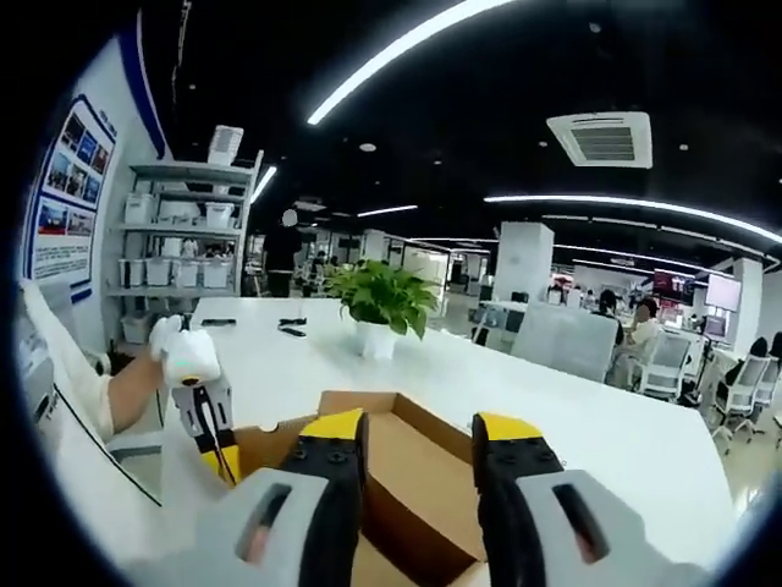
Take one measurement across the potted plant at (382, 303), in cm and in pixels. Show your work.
Physical span ≈ 26.2 cm
Edges: (354, 319), (427, 281)
Apparent span = sqrt((427 - 354)^2 + (319 - 281)^2) = 82 px
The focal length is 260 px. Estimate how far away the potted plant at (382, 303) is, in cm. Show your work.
Depth = focal length * physical span / apparent span = 260 * 26.2 / 82 = 83.1 cm
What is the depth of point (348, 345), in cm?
94.6
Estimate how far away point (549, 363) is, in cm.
97.4
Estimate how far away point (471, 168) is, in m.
3.222
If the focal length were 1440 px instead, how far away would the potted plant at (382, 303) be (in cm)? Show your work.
Depth = focal length * physical span / apparent span = 1440 * 26.2 / 82 = 460.1 cm
